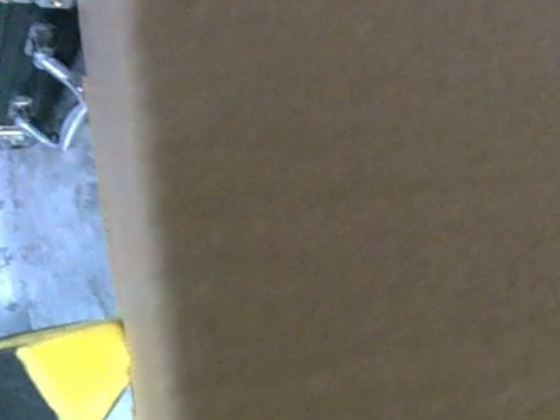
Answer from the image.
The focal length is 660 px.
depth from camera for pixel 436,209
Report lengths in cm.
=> 6.3 centimetres
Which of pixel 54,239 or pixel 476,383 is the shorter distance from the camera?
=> Pixel 476,383
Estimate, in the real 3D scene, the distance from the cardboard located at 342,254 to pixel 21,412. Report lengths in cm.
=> 21.5 centimetres
